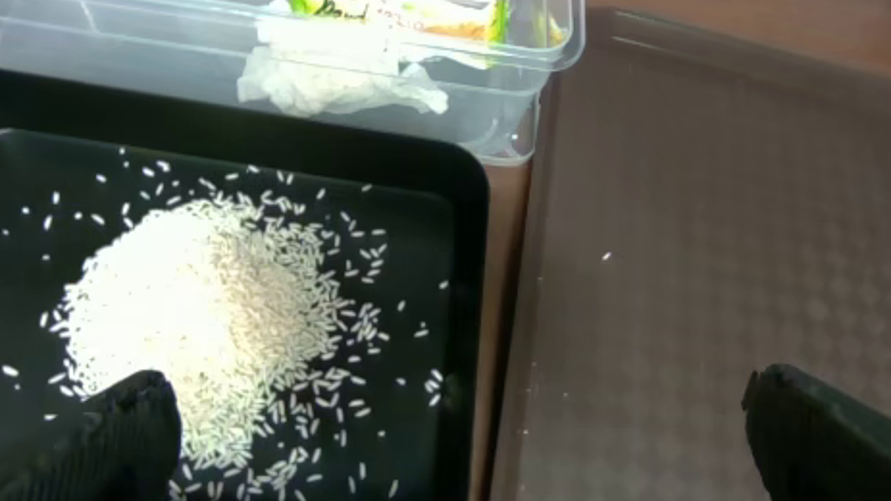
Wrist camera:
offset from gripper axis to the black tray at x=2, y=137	24 cm to the left and 5 cm down
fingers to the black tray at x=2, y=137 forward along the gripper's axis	23 cm
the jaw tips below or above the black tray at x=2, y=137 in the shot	below
